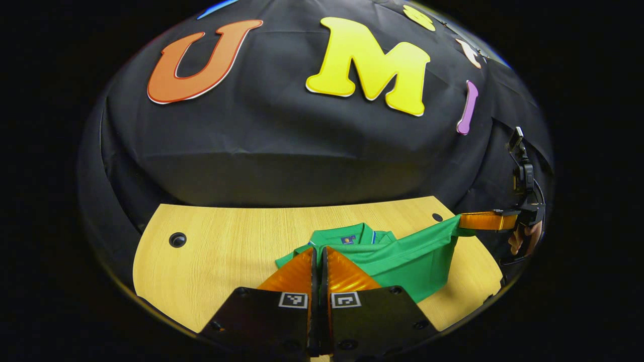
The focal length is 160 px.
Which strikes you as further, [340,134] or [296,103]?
[340,134]

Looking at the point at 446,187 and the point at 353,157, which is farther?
the point at 446,187

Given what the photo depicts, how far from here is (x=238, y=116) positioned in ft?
0.901

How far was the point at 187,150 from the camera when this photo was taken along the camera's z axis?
10.54 inches

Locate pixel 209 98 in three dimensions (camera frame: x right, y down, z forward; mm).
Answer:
(-232, -203, 228)

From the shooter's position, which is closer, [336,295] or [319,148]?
[336,295]

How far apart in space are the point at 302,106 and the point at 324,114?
50 millimetres

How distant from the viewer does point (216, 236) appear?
299mm

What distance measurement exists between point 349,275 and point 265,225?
0.313 m

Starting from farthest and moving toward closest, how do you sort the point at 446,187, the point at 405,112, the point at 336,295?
the point at 446,187, the point at 405,112, the point at 336,295

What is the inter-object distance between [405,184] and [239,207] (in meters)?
0.528

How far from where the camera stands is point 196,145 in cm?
27.0

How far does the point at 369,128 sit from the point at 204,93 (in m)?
0.387

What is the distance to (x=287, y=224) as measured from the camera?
37.7 cm

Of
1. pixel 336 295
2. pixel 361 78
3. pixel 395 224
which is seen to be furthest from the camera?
pixel 395 224

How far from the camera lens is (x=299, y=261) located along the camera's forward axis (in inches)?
4.44

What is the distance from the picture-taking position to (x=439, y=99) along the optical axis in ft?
1.079

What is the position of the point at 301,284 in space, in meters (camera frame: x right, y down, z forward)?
(-0.012, 0.070, 0.081)

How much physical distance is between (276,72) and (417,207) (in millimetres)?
624

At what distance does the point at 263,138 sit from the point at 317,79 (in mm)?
184

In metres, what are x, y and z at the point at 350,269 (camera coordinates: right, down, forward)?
(0.021, 0.069, 0.098)

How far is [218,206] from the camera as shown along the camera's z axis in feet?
1.244

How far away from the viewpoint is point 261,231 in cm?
34.4
